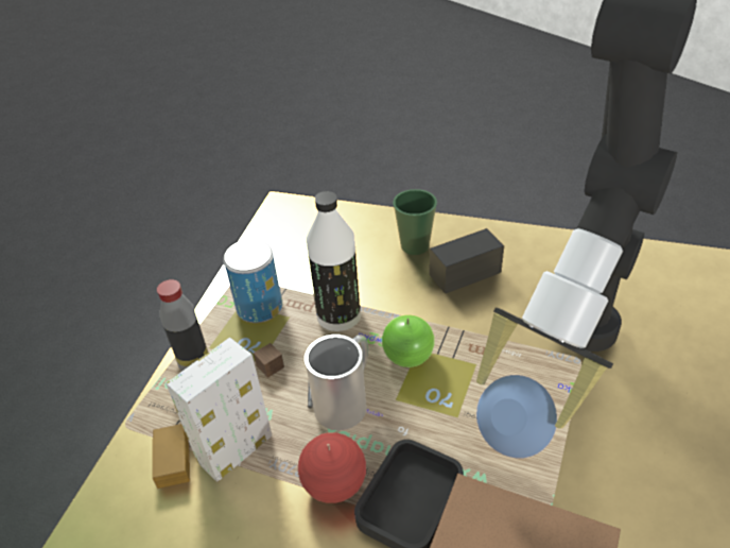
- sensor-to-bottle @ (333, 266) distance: 0.936 m.
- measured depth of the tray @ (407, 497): 0.810 m.
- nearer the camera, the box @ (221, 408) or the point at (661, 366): The box @ (221, 408).
